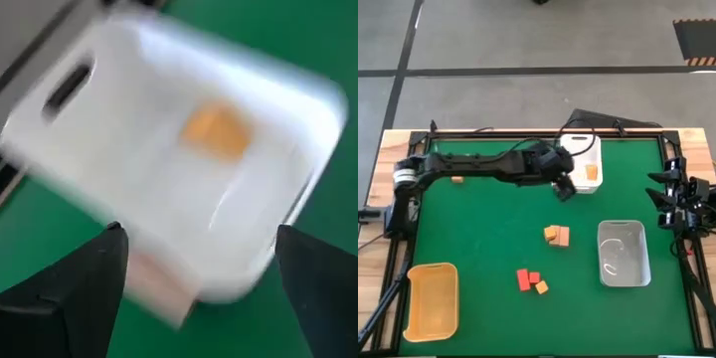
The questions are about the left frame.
Q: I need the width of the orange block @ [216, 129].
A: About 52 millimeters
